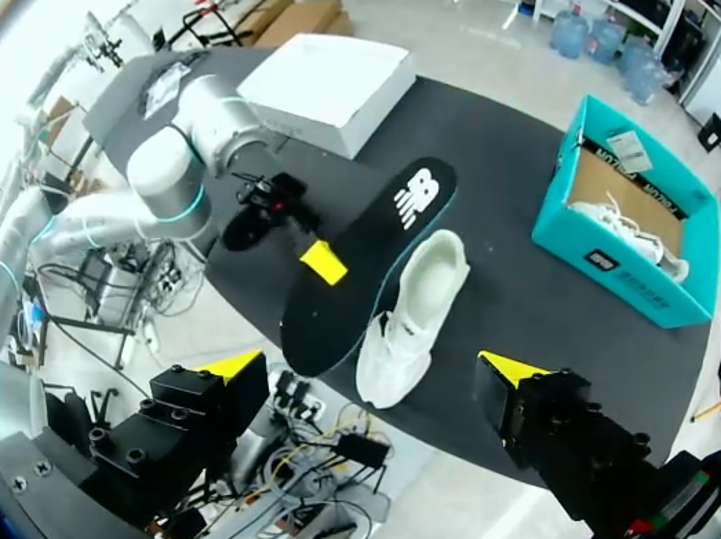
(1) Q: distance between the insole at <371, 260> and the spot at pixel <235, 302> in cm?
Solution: 41
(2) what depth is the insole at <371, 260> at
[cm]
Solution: 27
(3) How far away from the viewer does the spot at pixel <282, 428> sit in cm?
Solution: 106
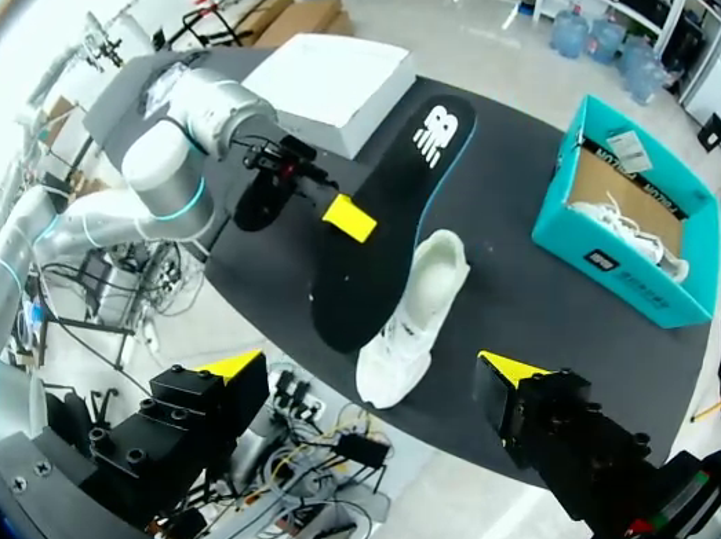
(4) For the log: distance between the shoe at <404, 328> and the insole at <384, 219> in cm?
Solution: 15
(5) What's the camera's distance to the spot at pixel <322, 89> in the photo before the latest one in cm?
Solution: 66
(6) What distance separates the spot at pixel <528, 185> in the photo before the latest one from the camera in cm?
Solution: 49
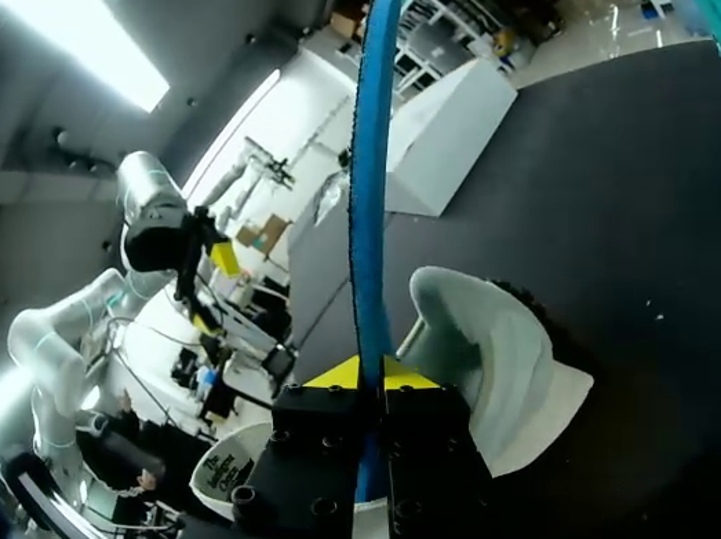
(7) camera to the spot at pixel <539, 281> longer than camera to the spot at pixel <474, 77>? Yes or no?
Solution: No.
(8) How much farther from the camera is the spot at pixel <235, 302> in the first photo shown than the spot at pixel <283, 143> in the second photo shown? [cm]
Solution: 32
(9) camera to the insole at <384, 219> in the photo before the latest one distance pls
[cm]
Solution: 25
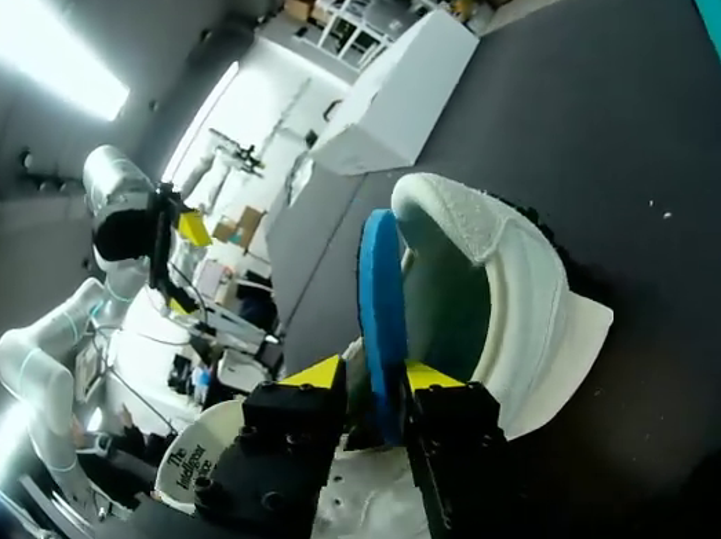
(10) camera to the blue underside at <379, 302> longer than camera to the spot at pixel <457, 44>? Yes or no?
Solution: No.
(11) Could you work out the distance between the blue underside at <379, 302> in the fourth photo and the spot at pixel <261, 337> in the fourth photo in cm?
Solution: 210
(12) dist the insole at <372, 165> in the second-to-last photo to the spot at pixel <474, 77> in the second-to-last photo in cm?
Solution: 44
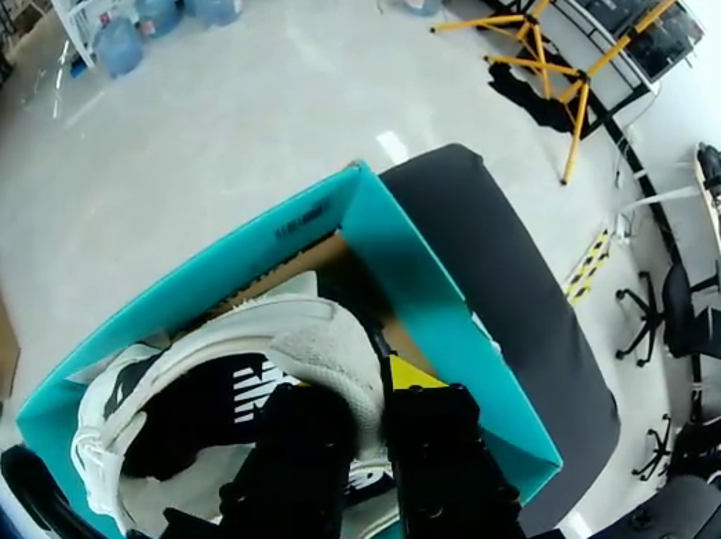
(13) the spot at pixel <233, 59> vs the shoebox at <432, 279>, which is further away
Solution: spot at pixel <233, 59>
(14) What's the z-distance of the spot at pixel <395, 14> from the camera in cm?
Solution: 142
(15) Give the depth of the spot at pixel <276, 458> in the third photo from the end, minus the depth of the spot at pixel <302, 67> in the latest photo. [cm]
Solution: -117
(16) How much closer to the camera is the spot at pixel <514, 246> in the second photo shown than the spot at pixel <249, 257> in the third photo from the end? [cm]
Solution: 393
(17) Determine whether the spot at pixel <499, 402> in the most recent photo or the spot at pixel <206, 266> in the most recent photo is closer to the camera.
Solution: spot at pixel <206, 266> in the most recent photo
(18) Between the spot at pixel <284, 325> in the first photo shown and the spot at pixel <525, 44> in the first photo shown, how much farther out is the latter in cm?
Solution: 119
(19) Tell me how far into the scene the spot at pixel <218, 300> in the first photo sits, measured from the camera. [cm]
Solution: 146
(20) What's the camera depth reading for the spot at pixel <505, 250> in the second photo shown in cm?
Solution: 48
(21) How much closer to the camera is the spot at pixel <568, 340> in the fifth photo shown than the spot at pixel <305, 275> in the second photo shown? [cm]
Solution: 20
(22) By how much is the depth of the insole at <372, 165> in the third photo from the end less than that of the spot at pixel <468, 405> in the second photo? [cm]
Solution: 35
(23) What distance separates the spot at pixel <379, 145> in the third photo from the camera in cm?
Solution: 8
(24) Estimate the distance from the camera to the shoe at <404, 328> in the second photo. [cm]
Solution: 34
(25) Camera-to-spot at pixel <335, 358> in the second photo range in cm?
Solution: 50
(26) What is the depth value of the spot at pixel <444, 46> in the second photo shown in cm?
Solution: 162
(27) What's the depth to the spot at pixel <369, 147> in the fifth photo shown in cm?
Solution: 121
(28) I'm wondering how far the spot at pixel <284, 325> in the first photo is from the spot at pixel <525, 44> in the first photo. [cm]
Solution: 255
